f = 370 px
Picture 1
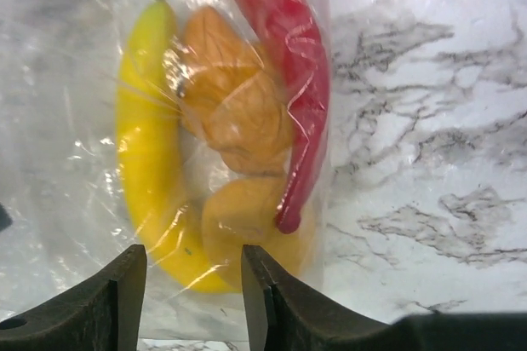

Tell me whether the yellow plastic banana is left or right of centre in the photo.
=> Left
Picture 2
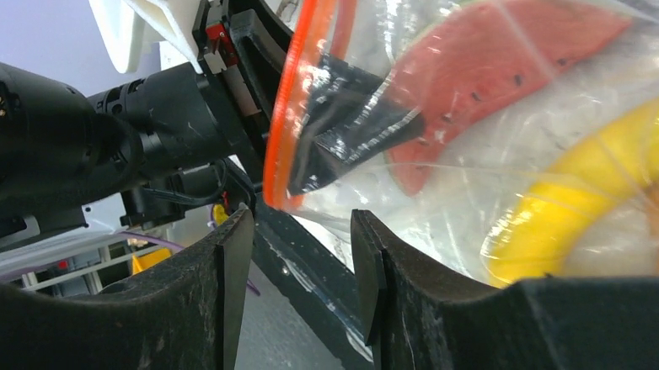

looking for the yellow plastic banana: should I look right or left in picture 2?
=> Right
